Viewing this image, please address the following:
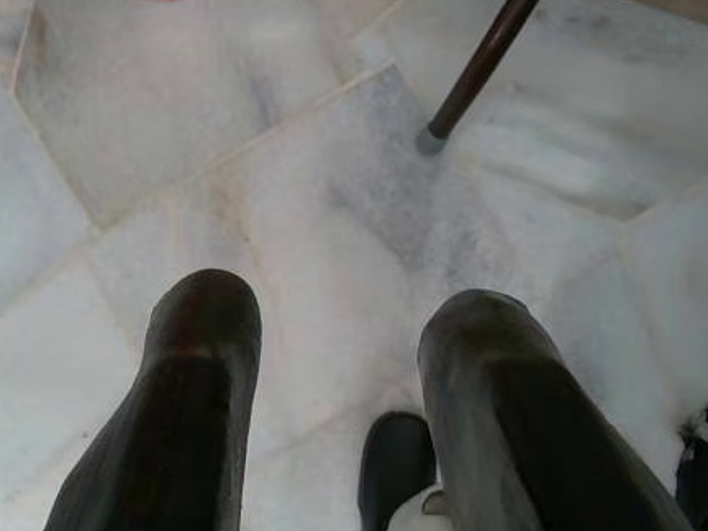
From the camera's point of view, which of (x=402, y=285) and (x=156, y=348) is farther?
(x=402, y=285)

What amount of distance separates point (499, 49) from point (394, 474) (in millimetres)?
375

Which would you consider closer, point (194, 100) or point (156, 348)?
point (156, 348)

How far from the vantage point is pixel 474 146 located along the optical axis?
67.4cm

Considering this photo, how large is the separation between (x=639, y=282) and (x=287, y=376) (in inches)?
14.03

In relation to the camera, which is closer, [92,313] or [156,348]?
[156,348]

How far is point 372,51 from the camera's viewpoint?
2.219ft

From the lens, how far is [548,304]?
665mm

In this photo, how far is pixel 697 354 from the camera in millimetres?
670

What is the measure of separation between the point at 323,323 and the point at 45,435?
0.30 meters

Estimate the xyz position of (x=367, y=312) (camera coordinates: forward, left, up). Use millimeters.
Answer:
(653, -11, -46)

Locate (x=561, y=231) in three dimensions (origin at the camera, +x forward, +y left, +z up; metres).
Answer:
(0.672, -0.200, 0.032)

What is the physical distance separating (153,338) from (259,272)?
1.864 feet

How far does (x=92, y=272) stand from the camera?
2.111 ft

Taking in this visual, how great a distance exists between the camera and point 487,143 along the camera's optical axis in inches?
26.56

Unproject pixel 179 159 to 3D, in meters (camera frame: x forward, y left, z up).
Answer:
(0.657, 0.177, 0.106)

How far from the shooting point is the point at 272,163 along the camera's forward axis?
662 millimetres

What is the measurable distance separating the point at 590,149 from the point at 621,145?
31 millimetres

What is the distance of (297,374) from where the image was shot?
0.64 m

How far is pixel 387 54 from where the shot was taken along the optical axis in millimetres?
677

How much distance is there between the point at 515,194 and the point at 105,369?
0.44m
